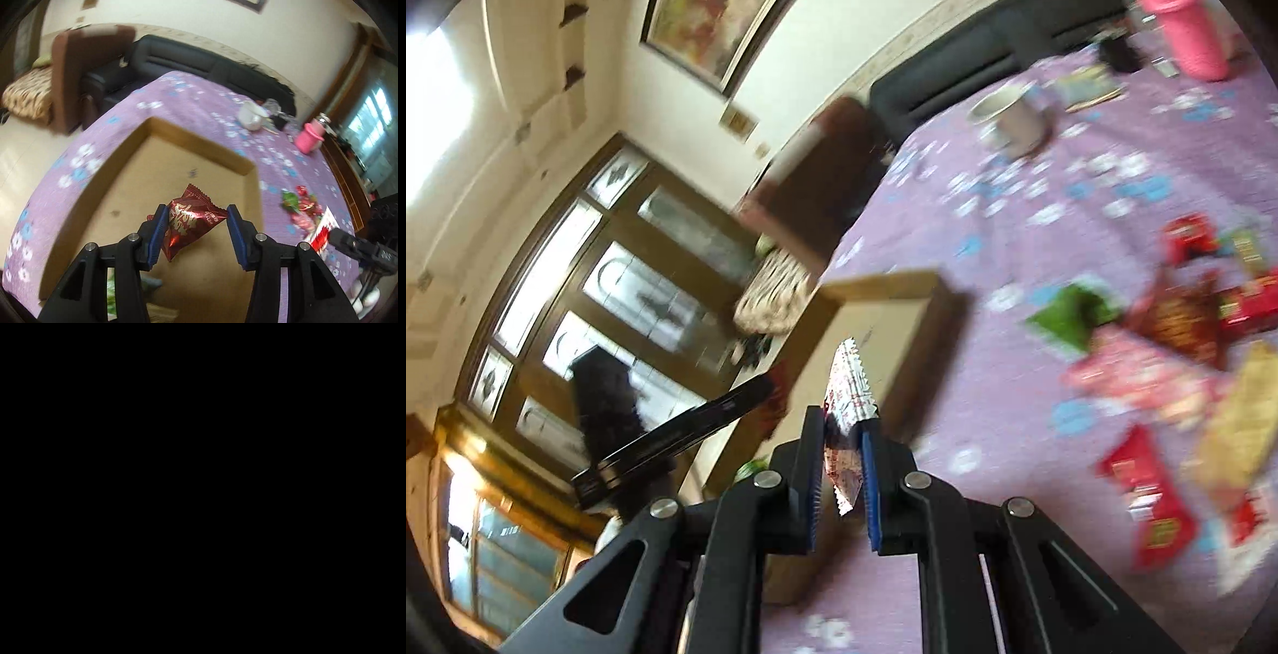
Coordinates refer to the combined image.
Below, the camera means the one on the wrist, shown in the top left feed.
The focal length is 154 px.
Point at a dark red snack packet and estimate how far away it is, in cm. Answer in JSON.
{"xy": [192, 222], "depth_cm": 10.8}
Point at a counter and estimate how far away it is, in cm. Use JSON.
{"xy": [199, 99], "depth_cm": 43.2}
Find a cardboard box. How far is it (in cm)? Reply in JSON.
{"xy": [174, 129], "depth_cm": 25.0}
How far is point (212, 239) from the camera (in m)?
0.18
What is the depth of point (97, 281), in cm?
4.5
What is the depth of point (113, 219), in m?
0.15
